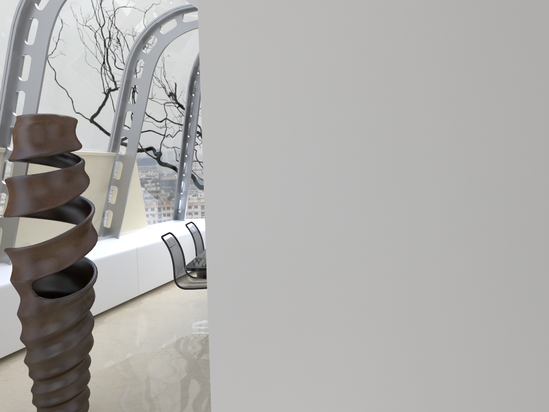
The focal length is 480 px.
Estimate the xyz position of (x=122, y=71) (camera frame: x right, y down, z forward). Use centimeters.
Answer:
(-169, -150, 530)

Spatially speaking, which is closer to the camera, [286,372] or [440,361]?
[440,361]

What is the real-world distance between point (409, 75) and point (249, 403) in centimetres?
21

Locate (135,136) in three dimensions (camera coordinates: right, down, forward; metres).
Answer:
(-1.59, -0.79, 5.44)

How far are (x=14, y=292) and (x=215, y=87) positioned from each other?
4236 millimetres

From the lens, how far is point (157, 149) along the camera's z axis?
6458 millimetres

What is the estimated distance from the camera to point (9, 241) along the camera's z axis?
4111 mm

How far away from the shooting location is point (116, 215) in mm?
5595

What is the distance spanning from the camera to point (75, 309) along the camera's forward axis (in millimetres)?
2701

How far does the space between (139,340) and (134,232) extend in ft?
7.08

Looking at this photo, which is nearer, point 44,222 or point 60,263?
point 60,263

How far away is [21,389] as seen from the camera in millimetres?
3322

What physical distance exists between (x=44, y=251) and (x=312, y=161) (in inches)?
104

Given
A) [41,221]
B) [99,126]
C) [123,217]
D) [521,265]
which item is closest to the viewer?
[521,265]

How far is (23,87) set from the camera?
3941 millimetres

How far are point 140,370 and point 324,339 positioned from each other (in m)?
3.67

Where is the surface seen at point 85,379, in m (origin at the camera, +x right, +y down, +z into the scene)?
(-1.13, 1.03, 2.84)

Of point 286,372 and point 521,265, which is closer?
point 521,265

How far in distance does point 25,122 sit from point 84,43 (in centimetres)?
238

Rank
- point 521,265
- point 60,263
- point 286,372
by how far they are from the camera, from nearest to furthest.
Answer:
point 521,265 < point 286,372 < point 60,263

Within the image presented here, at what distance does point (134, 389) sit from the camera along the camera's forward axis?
10.8ft

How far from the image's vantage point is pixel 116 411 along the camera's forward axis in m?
2.99

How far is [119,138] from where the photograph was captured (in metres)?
5.50
